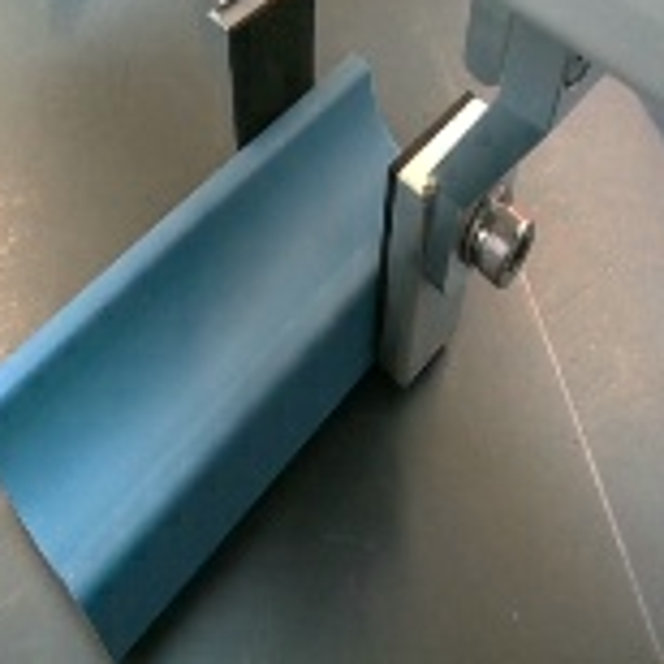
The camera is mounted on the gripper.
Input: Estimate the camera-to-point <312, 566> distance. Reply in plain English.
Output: About 12.2 centimetres.
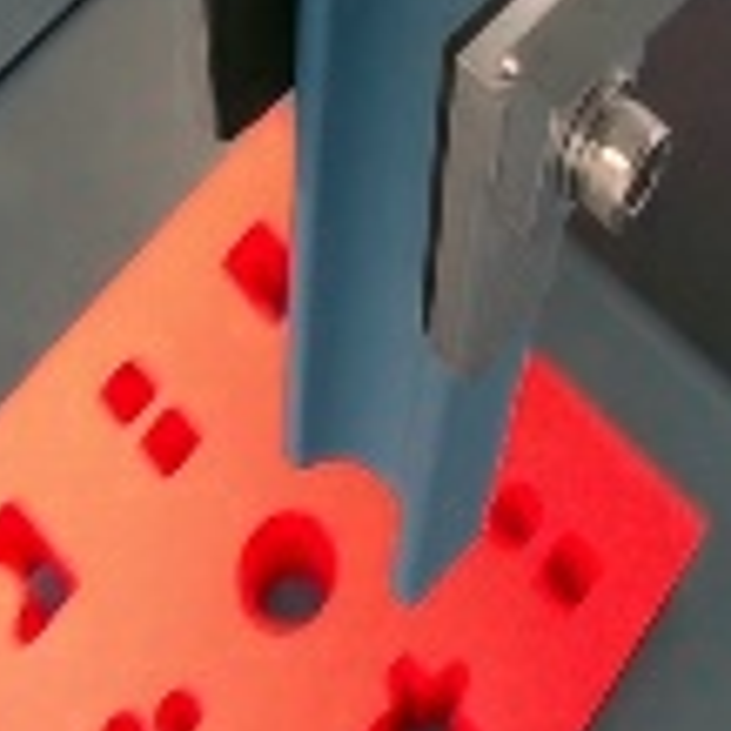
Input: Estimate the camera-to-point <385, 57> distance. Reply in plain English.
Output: About 15.0 centimetres.
